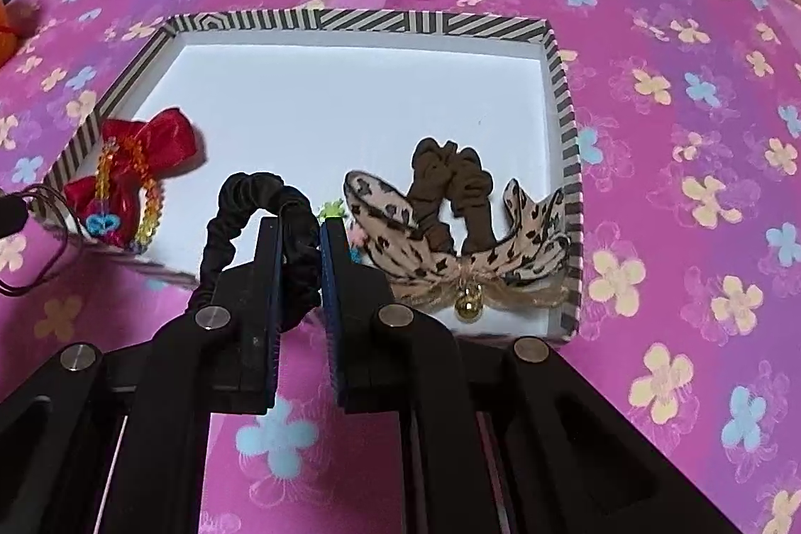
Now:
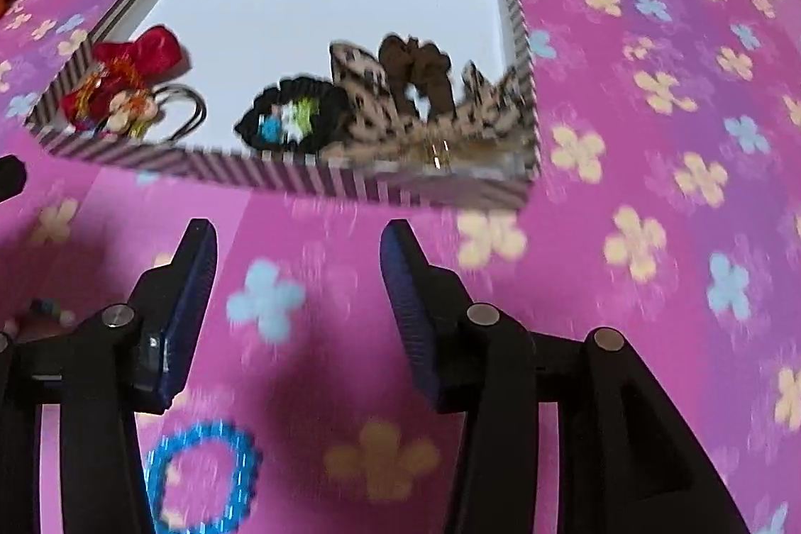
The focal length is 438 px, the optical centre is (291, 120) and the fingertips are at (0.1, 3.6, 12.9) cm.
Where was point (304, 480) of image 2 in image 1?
out of view
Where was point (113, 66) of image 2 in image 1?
[122, 146]
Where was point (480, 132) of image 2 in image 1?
[519, 270]
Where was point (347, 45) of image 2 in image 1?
[364, 176]
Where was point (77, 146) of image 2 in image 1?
[81, 244]
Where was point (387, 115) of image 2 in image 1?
[416, 254]
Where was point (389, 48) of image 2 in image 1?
[423, 157]
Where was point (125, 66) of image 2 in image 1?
[135, 148]
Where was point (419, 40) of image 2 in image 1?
[458, 145]
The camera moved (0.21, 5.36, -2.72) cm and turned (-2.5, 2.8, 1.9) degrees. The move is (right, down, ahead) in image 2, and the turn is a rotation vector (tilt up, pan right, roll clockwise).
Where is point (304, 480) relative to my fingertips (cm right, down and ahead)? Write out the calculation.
Match in image 1: out of view, so can't triangulate
Depth: about 13.7 cm
Right of the camera: about 0.6 cm
Down from the camera: about 15.0 cm
Offset = (right, down, depth) - fingertips = (0.6, 15.0, 13.7) - (0.1, 3.6, 12.9) = (0.5, 11.4, 0.8) cm
Would closing now pinch that exact spot? no
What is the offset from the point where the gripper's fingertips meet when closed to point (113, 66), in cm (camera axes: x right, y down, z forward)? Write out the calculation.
Match in image 1: (122, 146)
Lens distortion: too large to triangulate
Depth: about 30.7 cm
Right of the camera: about -13.3 cm
Down from the camera: about -4.1 cm
Offset = (right, down, depth) - fingertips = (-13.3, -4.1, 30.7) - (0.1, 3.6, 12.9) = (-13.4, -7.7, 17.8) cm
Would closing now pinch that exact spot? no
